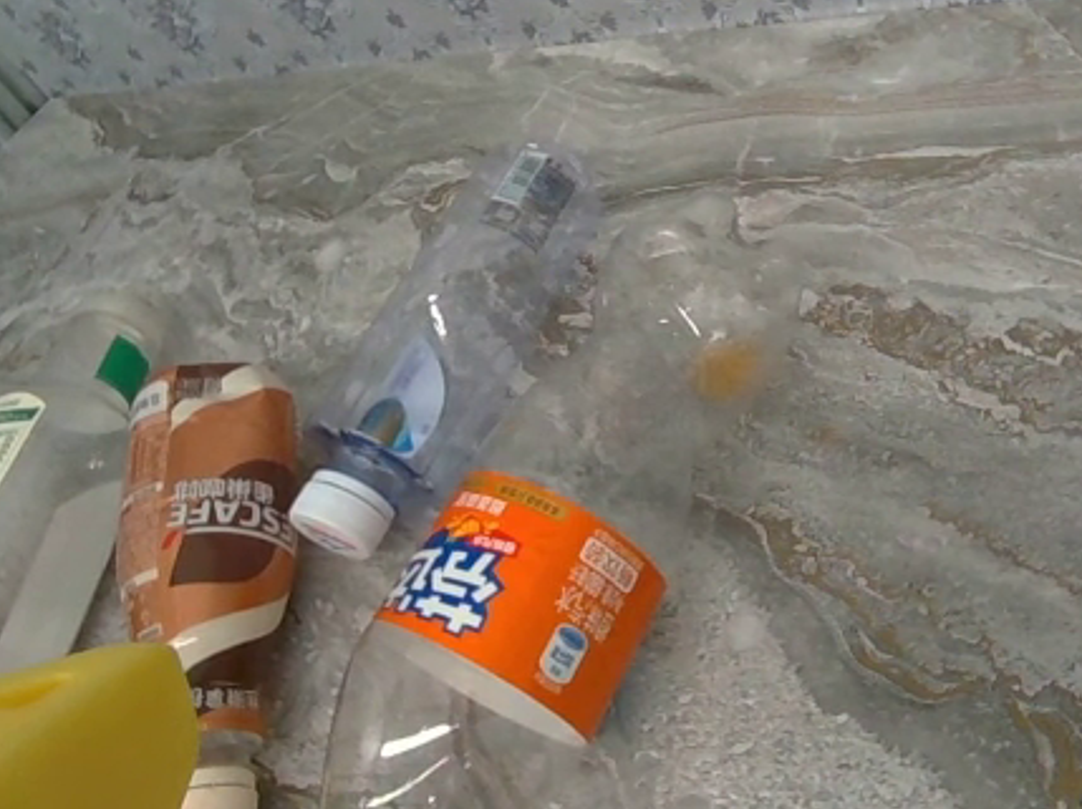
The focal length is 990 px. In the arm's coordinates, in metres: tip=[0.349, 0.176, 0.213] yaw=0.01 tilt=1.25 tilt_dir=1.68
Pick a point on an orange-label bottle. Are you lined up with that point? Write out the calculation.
Orange-label bottle: pixel (520, 598)
Spot straight below the gripper: below the image
Error right in the image ~ -0.078 m
Error up in the image ~ 0.090 m
Image right, in the arm's axes = (cos(yaw), sin(yaw)) = (cos(0.01), sin(0.01)) = (1.000, 0.010)
Image up, in the arm's axes = (-sin(yaw), cos(yaw)) = (-0.010, 1.000)
Move = error right * image right + error up * image up = -0.078 * (1.000, 0.010) + 0.090 * (-0.010, 1.000) = (-0.079, 0.089) m
Target = tip + move = (0.349, 0.176) + (-0.079, 0.089) = (0.270, 0.265) m
Length of the move = sqrt((-0.079)**2 + 0.089**2) = 0.119 m
Lined up (within 0.02 m)? 0.119 >= 0.02, so no
